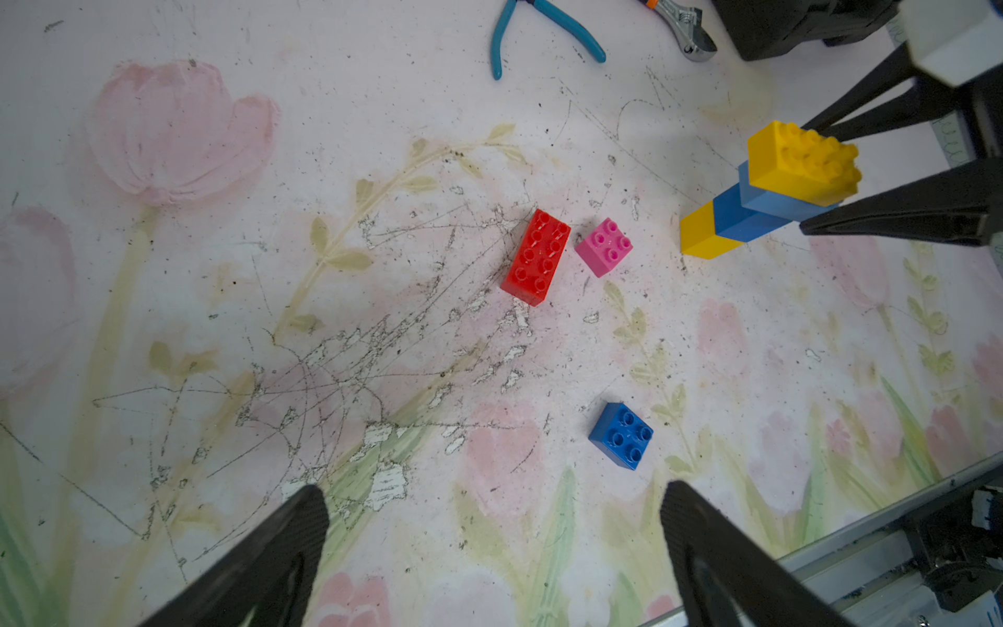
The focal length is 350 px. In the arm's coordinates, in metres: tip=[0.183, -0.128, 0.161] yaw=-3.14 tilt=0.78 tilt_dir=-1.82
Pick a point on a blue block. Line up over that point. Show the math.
Blue block: pixel (759, 200)
Where the gripper would land: (439, 450)
Error right in the image ≈ 0.202 m
Error up in the image ≈ 0.154 m
Image right, in the arm's axes = (cos(yaw), sin(yaw)) = (cos(-3.14), sin(-3.14)) = (-1.000, -0.002)
Image up, in the arm's axes = (-sin(yaw), cos(yaw)) = (0.002, -1.000)
Move = error right × image right + error up × image up = 0.202 × (-1.000, -0.002) + 0.154 × (0.002, -1.000) = (-0.202, -0.154) m
Target = tip + move = (0.183, -0.128) + (-0.202, -0.154) = (-0.019, -0.282) m
Distance to move = √((-0.202)² + (-0.154)²) = 0.254 m
Lined up before moving (within 0.02 m)? 0.254 ≥ 0.02, so no
